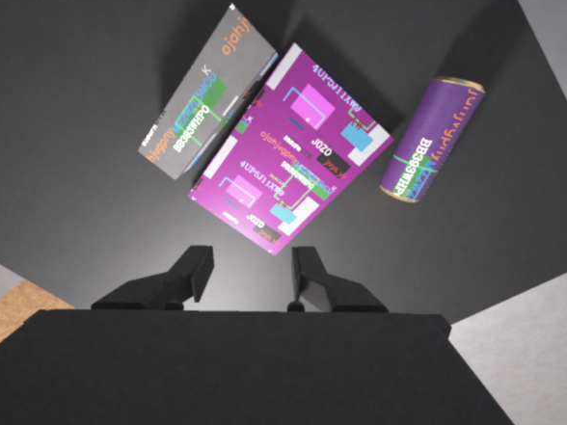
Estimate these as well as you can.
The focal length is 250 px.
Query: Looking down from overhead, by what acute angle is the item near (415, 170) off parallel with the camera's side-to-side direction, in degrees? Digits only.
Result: 74
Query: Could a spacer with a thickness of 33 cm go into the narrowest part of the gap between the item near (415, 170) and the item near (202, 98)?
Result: nope
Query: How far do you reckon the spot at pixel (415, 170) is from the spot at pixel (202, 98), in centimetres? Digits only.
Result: 25
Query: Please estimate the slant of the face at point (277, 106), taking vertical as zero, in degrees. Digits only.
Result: 90
